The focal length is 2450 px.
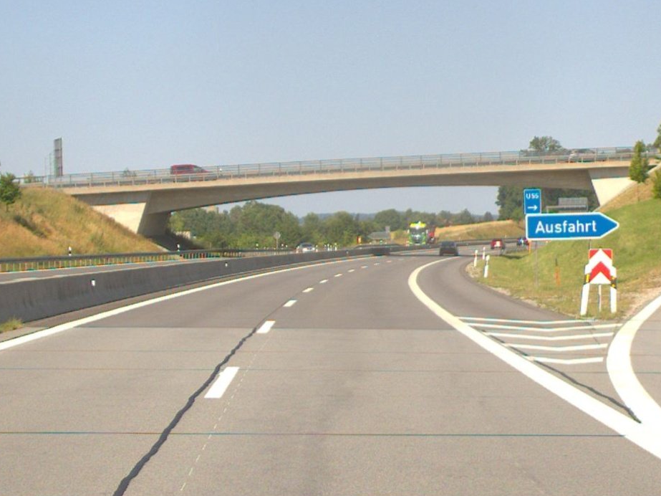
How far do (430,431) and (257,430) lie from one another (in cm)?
139

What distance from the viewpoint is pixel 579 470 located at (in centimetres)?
1640

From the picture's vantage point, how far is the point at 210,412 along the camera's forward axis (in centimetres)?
2158

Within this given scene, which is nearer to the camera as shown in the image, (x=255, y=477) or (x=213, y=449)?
(x=255, y=477)

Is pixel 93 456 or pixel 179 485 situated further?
pixel 93 456

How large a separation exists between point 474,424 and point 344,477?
172 inches

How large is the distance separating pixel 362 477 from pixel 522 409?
6581mm

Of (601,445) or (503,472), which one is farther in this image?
(601,445)

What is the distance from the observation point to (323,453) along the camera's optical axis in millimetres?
17554

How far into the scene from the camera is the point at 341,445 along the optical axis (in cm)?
1827

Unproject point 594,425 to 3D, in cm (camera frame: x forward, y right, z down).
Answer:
(2022, 218, 145)

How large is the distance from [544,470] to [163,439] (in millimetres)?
3635

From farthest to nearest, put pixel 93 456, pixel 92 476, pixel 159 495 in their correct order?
pixel 93 456 > pixel 92 476 > pixel 159 495

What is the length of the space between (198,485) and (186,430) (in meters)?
4.04

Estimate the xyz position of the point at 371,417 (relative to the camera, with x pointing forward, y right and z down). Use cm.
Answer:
(2102, 35, 144)

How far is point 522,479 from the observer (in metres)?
15.8

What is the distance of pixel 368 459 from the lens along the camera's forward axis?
17.2 m

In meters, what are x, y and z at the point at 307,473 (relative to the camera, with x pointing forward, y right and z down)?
(16.10, -0.15, 1.47)

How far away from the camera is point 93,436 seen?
18.6m

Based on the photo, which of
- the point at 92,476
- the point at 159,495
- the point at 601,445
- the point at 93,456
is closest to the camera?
the point at 159,495

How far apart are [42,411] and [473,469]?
6057 mm

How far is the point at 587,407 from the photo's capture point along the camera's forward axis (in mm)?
22656

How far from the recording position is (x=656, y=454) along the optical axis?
1776 centimetres
